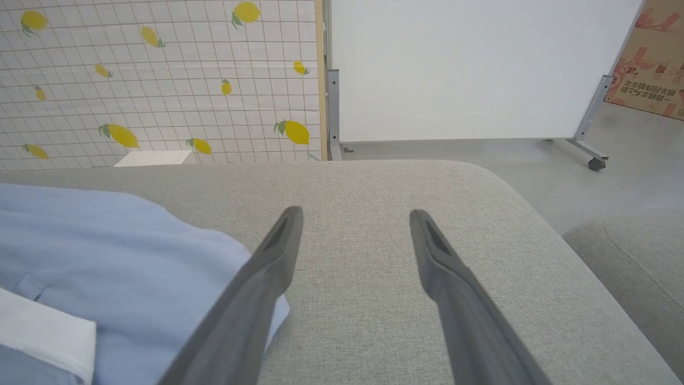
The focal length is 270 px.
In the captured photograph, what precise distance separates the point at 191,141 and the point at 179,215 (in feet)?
2.338

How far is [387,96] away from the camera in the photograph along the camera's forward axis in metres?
1.088

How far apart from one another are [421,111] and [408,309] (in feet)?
3.386

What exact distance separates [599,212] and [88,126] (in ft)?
5.884

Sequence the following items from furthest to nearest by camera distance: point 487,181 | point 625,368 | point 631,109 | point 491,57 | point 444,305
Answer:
point 631,109
point 491,57
point 487,181
point 625,368
point 444,305

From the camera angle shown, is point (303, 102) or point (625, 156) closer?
point (303, 102)

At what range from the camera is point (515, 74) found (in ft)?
3.499

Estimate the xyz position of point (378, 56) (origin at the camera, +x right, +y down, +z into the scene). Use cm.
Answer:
(13.8, -50.4, 99.7)

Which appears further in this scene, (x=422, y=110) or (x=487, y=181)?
(x=422, y=110)

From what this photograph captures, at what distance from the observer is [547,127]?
1221 mm

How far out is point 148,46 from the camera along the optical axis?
76.6 cm

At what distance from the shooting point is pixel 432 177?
0.446 m

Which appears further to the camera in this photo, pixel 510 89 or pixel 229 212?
pixel 510 89

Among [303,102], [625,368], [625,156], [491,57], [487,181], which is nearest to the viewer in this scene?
[625,368]

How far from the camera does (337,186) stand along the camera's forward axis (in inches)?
16.14

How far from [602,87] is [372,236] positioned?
1431 millimetres

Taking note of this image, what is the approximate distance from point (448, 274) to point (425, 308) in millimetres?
199

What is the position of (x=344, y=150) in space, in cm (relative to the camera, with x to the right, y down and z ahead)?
(1.5, -18.6, 121.3)

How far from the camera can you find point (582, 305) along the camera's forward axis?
0.262 metres

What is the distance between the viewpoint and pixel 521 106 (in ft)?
3.771

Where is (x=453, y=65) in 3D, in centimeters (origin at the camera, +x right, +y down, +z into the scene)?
(43.3, -49.1, 103.4)

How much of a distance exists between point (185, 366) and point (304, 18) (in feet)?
2.881

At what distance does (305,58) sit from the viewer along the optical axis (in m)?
0.815
